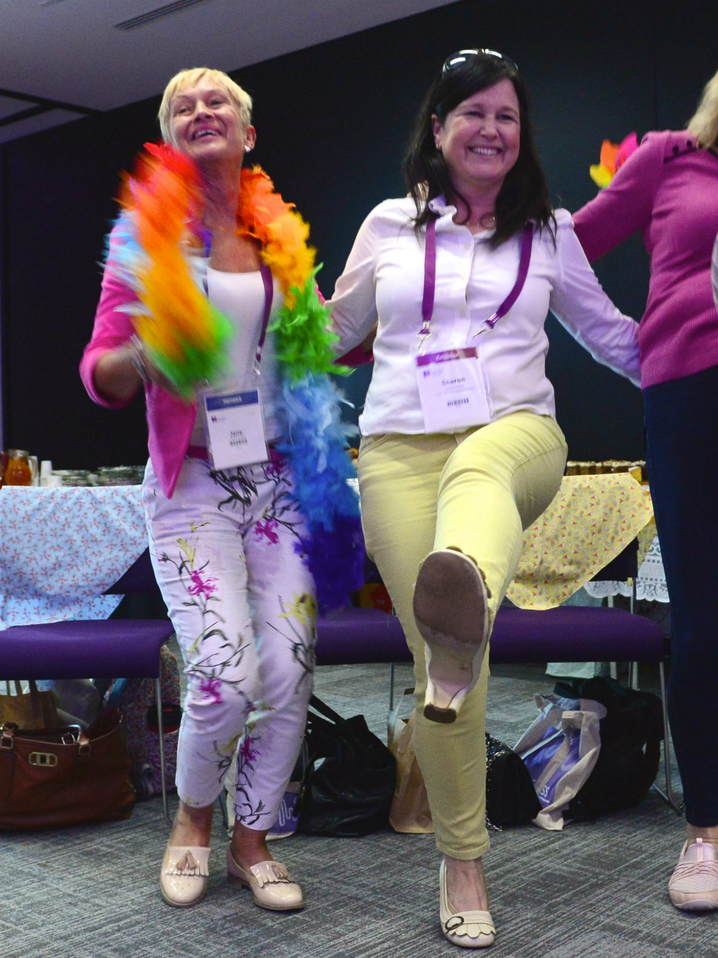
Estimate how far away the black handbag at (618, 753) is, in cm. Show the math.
Endpoints: (597, 676), (597, 818)
Physical span ~ 37.4 cm
Span in the image = 818 - 676 = 142 px
Focal length ~ 1050 px
Depth = focal length * physical span / span in the image = 1050 * 37.4 / 142 = 276.5 cm
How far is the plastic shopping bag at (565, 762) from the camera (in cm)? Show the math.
Endpoints: (591, 699), (539, 827)
Physical span ~ 36.1 cm
Span in the image = sqrt((591 - 539)**2 + (827 - 699)**2) = 138 px
Depth = focal length * physical span / span in the image = 1050 * 36.1 / 138 = 274.7 cm
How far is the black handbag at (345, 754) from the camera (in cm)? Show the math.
Endpoints: (313, 695), (313, 835)
Physical span ~ 35.3 cm
Span in the image = 835 - 695 = 140 px
Depth = focal length * physical span / span in the image = 1050 * 35.3 / 140 = 264.8 cm
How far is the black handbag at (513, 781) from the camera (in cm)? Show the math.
Endpoints: (496, 739), (497, 829)
Physical span ~ 22.7 cm
Span in the image = sqrt((497 - 496)**2 + (829 - 739)**2) = 90 px
Depth = focal length * physical span / span in the image = 1050 * 22.7 / 90 = 264.8 cm
